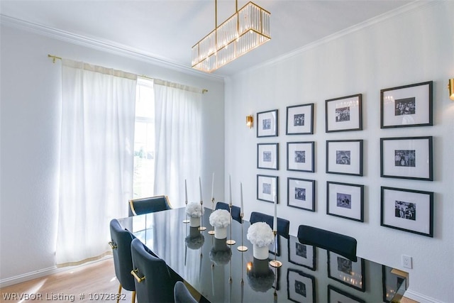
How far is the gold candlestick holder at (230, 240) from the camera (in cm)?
172.0
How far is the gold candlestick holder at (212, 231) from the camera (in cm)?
193.2
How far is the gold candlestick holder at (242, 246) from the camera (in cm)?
160.9
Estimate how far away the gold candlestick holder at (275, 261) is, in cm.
139.0
